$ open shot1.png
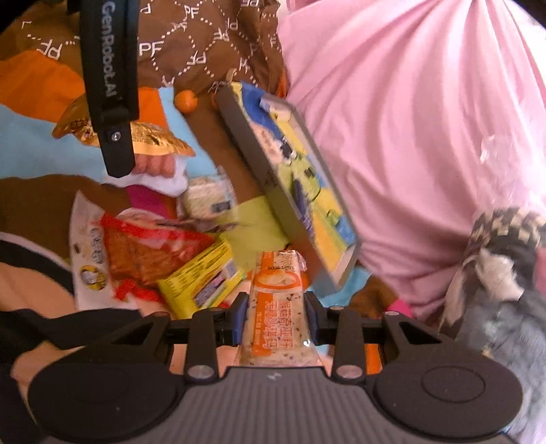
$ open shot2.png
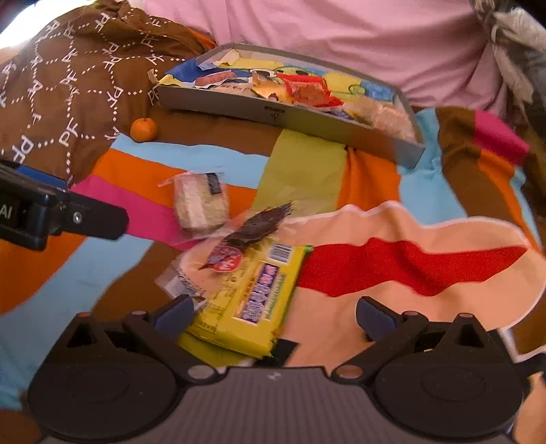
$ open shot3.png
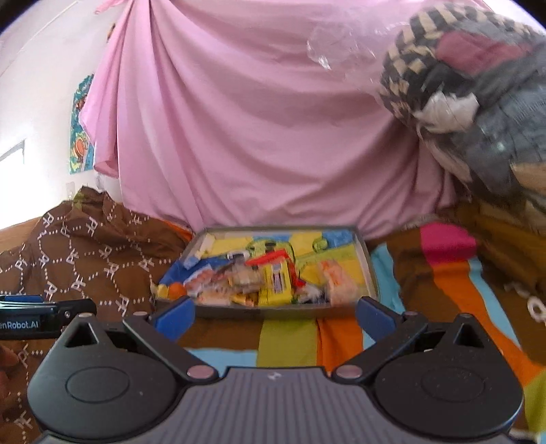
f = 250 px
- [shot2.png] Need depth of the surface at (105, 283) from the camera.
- ~0.152 metres
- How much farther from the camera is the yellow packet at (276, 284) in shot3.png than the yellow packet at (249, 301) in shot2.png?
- 0.212 metres
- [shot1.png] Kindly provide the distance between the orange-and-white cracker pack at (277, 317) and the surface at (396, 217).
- ~0.501 metres
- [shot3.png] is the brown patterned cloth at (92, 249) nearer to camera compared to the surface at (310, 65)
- Yes
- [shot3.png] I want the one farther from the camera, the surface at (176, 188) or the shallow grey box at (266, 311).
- The surface at (176, 188)
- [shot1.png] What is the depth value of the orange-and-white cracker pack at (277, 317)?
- ~0.113 metres
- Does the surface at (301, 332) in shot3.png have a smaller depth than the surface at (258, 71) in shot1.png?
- Yes
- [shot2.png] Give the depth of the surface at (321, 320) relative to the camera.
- ~0.168 metres
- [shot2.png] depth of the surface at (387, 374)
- ~0.052 metres
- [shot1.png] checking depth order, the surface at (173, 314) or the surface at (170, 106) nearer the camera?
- The surface at (173, 314)
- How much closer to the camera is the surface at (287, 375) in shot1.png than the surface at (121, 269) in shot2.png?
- 0.112 metres
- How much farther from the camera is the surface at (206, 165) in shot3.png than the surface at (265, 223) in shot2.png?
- 0.360 metres
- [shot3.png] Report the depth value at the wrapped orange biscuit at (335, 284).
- ~0.316 metres
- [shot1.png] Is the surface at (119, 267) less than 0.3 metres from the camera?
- Yes
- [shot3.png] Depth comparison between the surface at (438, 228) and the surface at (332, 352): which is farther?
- The surface at (438, 228)
